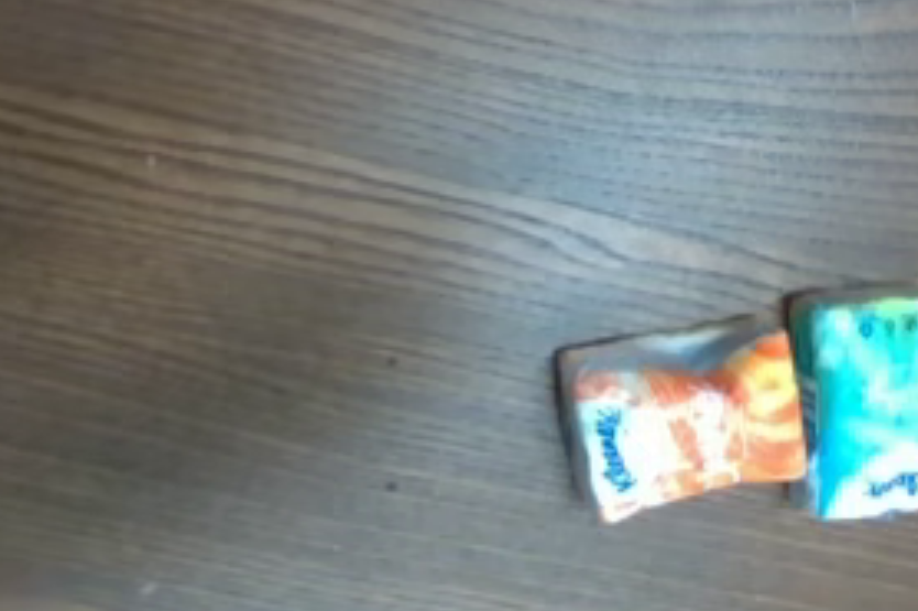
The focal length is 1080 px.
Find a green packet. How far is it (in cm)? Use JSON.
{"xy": [870, 331], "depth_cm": 35.0}
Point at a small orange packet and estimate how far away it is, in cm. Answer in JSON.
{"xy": [681, 397], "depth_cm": 34.2}
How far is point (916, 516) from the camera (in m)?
0.392
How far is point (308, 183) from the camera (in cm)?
34.6
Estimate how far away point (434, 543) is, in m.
0.367
